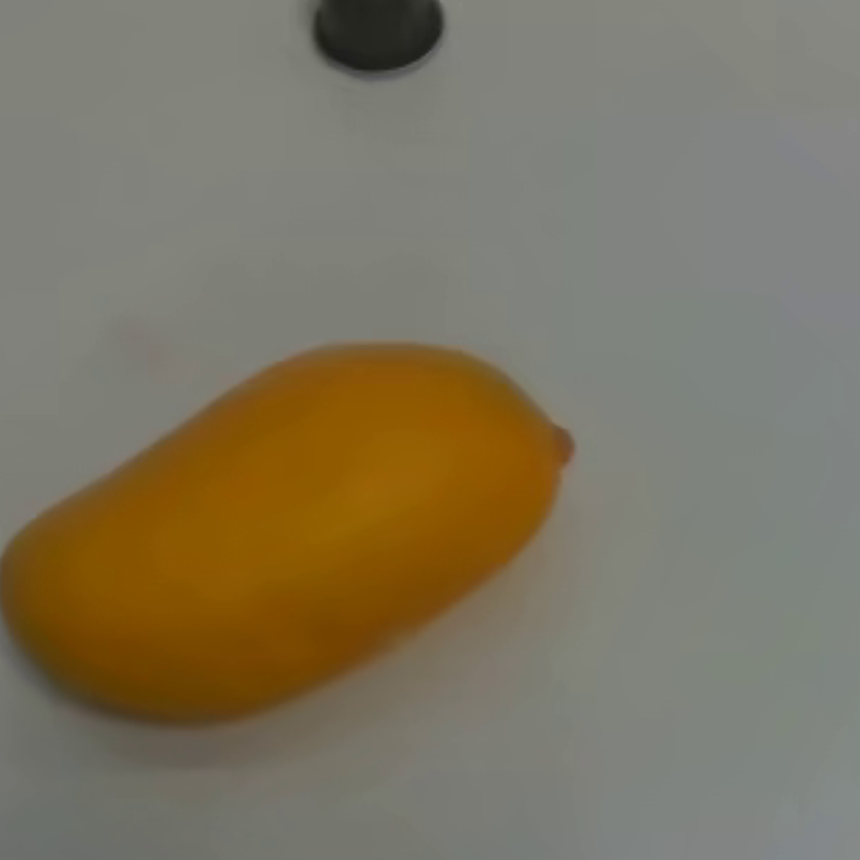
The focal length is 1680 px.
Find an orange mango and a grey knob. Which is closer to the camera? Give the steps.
Orange mango: pixel (284, 525), depth ~ 34.0 cm
Grey knob: pixel (376, 4), depth ~ 44.5 cm
Compare the depths: 34.0 < 44.5
Answer: orange mango
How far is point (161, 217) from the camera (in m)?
0.44
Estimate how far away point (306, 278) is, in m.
0.43
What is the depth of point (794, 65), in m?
0.46
